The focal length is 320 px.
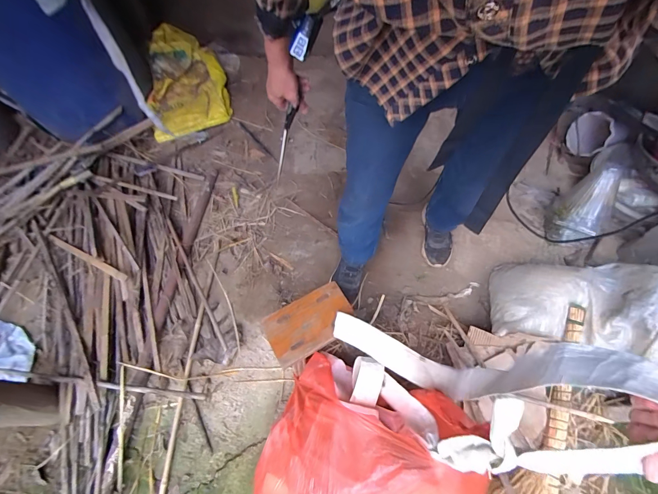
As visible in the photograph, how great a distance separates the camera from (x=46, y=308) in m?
1.046

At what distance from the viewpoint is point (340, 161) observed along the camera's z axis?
1361 millimetres

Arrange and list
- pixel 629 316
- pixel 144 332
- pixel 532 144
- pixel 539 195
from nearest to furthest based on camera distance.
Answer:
pixel 532 144
pixel 629 316
pixel 144 332
pixel 539 195

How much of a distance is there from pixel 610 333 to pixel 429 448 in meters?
0.647

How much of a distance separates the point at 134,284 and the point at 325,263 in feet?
2.055

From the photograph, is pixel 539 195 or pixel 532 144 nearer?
pixel 532 144

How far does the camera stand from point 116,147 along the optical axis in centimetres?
128.2

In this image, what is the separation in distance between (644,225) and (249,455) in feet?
4.979

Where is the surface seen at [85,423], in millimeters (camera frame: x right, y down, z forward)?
(-651, 472, 852)

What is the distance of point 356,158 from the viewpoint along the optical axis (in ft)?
2.177

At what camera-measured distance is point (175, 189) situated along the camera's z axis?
1239 mm

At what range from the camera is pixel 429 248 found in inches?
43.84

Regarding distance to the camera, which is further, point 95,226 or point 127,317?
point 95,226

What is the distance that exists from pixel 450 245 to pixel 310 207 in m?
0.537

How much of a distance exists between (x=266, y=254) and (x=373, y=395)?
611mm

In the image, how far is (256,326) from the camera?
3.336ft

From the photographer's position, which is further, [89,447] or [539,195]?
[539,195]

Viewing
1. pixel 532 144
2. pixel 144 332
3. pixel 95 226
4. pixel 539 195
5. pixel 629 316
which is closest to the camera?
pixel 532 144

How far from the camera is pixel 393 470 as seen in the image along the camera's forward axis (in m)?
0.554

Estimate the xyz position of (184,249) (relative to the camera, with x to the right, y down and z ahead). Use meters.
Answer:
(-0.493, 0.009, 1.085)

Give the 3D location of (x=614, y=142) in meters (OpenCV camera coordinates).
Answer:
(1.042, -0.380, 1.160)

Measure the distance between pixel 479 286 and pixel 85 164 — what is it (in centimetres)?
152.6

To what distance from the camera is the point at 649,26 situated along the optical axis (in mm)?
198
